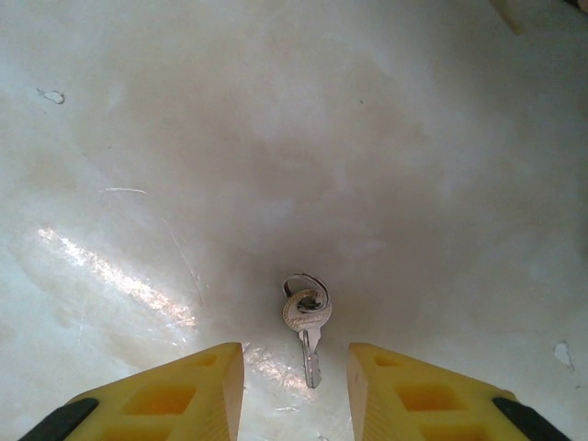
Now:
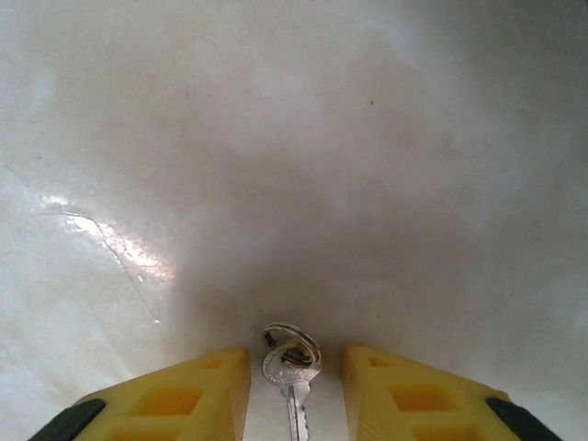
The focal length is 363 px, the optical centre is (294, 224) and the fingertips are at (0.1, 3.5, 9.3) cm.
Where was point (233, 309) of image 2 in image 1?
[258, 267]
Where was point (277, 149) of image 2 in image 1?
[291, 138]
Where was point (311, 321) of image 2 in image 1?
[321, 274]
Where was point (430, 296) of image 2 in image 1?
[414, 252]
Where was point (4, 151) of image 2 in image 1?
[83, 143]
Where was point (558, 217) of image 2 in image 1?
[507, 186]
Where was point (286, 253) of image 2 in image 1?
[300, 219]
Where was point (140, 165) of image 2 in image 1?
[186, 152]
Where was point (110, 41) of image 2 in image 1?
[168, 60]
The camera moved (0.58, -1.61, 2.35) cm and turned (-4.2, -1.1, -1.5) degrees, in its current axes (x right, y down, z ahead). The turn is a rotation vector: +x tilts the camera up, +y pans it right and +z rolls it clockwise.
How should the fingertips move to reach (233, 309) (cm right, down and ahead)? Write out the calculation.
Same point in image 1: (258, 267)
Lens distortion: small
Without the rotation = (258, 267) rotated by (4.2, 1.1, 1.5) degrees = (264, 239)
Parallax in y = 239 - 309 = -70 px
Pixels from centre = 239 - 224 = 15 px
Depth = (focal length * move down - pixels from centre * move ahead) / parallax = (363 * (-1.61) - 15 * 2.35) / (-70) = (-584.43 - 35.25) / (-70) = -619.68 / (-70) = 8.9 cm
Right of the camera = (x - centre x) * depth / focal length = (233 - 294) * 8.9 / 363 = -1.5 cm
Down from the camera = (y - centre y) * depth / focal length = (309 - 224) * 8.9 / 363 = 2.1 cm
From the fingertips = (right, down, depth) - fingertips = (-1.5, 2.1, 8.9) - (0.1, 3.5, 9.3) = (-1.6, -1.4, -0.4) cm
Would the fingertips close on that exact spot? maybe
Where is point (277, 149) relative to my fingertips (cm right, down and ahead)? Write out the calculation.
Same point in image 1: (291, 138)
Lens distortion: small
Without the rotation = (291, 138) rotated by (4.2, 1.1, 1.5) degrees = (301, 109)
Parallax in y = 109 - 149 = -40 px
Pixels from centre = 109 - 224 = -115 px
Depth = (focal length * move down - pixels from centre * move ahead) / parallax = (363 * (-1.61) - (-115) * 2.35) / (-40) = (-584.43 - (-270.25)) / (-40) = -314.18 / (-40) = 7.9 cm
Right of the camera = (x - centre x) * depth / focal length = (277 - 294) * 7.9 / 363 = -0.4 cm
Down from the camera = (y - centre y) * depth / focal length = (149 - 224) * 7.9 / 363 = -1.6 cm
From the fingertips = (right, down, depth) - fingertips = (-0.4, -1.6, 7.9) - (0.1, 3.5, 9.3) = (-0.5, -5.1, -1.4) cm
Would the fingertips close on that exact spot? no
